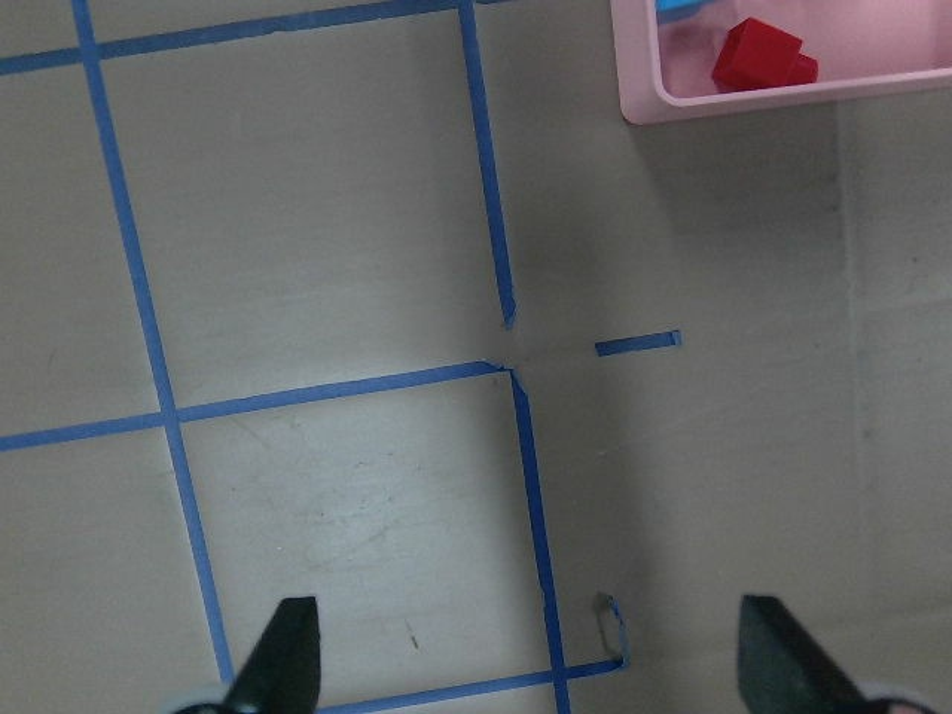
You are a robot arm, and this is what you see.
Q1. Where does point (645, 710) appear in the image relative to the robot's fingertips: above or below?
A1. below

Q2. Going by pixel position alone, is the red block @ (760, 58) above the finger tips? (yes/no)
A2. yes

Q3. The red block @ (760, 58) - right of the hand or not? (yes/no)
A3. yes

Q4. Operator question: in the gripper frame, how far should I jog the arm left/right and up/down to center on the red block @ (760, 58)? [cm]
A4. right: 15.9 cm; up: 21.2 cm

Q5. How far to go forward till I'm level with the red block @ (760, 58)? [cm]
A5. about 29.2 cm

